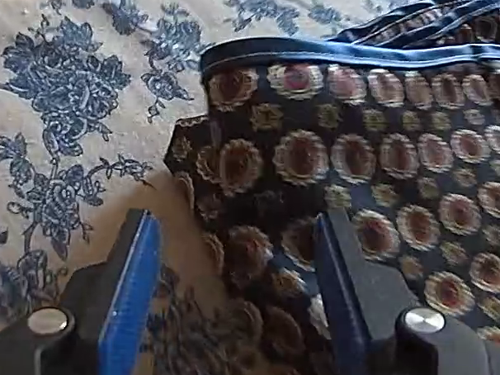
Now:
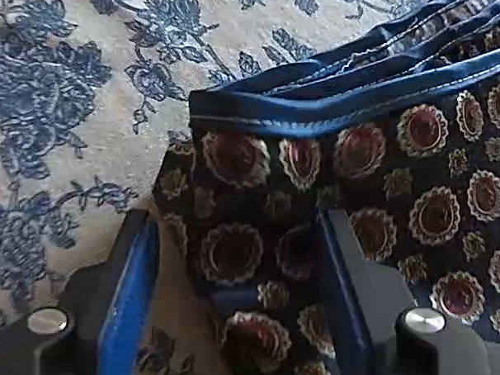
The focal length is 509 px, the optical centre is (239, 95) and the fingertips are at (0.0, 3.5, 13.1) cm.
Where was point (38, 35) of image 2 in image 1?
[71, 50]
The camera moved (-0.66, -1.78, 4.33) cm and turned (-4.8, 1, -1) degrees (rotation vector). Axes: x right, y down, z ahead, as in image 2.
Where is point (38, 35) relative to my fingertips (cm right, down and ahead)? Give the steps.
In image 1: (71, 50)
Lens distortion: large, but it has little effect on this depth
With the camera's turn undone = (71, 50) rotated by (4.8, -1, 1) degrees = (60, 3)
Disparity in y = 3 - 35 = -32 px
Pixels from centre = 3 - 95 = -92 px
Depth = (focal length * move down - pixels from centre * move ahead) / disparity = (509 * (-1.78) - (-92) * 4.33) / (-32) = (-906.02 - (-398.36)) / (-32) = -507.66 / (-32) = 15.9 cm
Right of the camera ~ -6.7 cm
Down from the camera ~ -2.0 cm
From the fingertips = (right, down, depth) - fingertips = (-6.7, -2.0, 15.9) - (0.0, 3.5, 13.1) = (-6.7, -5.5, 2.8) cm
If I closed now, would that point be between the fingertips? no
